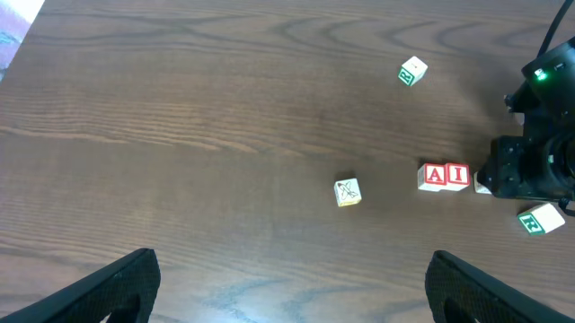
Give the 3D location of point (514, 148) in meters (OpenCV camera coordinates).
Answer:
(0.242, -0.014, 0.311)

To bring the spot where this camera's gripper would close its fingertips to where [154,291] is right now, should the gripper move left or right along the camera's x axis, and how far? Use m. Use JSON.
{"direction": "left", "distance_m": 0.044}

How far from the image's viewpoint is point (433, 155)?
443 millimetres

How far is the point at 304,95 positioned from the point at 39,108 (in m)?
0.48

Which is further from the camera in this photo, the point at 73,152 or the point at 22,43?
the point at 22,43

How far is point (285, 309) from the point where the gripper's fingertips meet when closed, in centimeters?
32.8

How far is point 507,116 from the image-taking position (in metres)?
0.46

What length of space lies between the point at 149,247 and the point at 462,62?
0.59 m

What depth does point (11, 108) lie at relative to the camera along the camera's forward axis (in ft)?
1.72

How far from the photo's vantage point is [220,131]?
481mm

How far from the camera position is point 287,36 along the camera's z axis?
0.54 meters

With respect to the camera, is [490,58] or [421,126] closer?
[421,126]

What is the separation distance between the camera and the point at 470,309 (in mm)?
73

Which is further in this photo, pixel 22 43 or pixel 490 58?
pixel 22 43

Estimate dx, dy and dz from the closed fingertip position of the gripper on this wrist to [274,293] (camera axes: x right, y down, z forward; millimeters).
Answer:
(-20, 143, 294)

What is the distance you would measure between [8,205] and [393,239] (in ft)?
1.94

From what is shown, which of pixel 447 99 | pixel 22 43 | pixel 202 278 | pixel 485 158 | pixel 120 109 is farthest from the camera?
pixel 22 43

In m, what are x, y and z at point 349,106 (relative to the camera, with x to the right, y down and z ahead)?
(0.098, -0.092, 0.483)

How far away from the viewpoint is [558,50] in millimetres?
219

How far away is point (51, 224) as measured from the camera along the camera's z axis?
17.42 inches

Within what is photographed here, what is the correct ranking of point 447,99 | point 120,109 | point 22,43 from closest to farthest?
1. point 447,99
2. point 120,109
3. point 22,43

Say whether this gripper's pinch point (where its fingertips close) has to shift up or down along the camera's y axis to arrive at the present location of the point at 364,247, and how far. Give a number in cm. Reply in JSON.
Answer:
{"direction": "down", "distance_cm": 8.5}

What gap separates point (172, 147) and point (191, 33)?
0.24m

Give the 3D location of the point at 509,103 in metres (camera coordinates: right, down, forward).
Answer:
(0.259, -0.068, 0.340)

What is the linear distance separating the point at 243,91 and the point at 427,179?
1.065 ft

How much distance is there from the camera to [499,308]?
63 mm

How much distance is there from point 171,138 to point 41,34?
392mm
